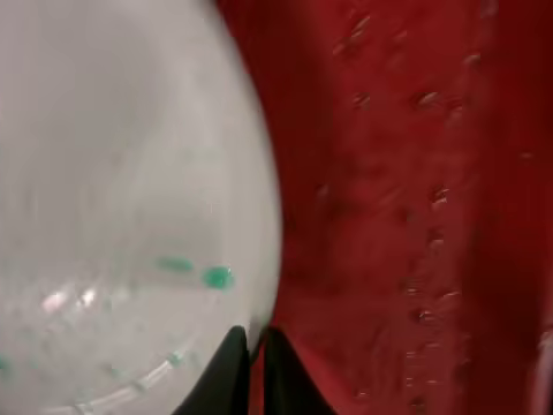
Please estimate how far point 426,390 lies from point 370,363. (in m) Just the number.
0.019
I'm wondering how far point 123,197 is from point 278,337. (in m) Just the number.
0.060
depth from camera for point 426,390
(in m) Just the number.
0.117
